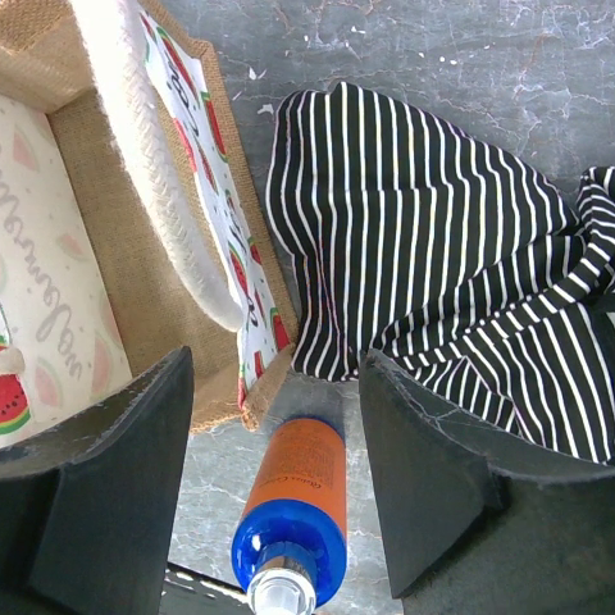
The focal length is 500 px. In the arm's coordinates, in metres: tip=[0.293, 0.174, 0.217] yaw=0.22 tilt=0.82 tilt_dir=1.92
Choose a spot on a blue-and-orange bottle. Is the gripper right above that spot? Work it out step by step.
Blue-and-orange bottle: at (290, 534)
Where the gripper would land: (314, 311)
Offset right in the picture ≈ -0.004 m
Offset up in the picture ≈ -0.095 m
Picture right, in the arm's axes = (cos(yaw), sin(yaw)) = (cos(0.22), sin(0.22)) = (0.976, 0.218)
Picture up, in the arm's axes = (-sin(yaw), cos(yaw)) = (-0.218, 0.976)
Move = offset right × picture right + offset up × picture up = -0.004 × (0.976, 0.218) + (-0.095) × (-0.218, 0.976) = (0.017, -0.094) m
Target = tip + move = (0.293, 0.174) + (0.017, -0.094) = (0.310, 0.080) m
Distance to move = √(0.017² + (-0.094)²) = 0.096 m
Lined up (within 0.02 m)? 0.096 ≥ 0.02, so no
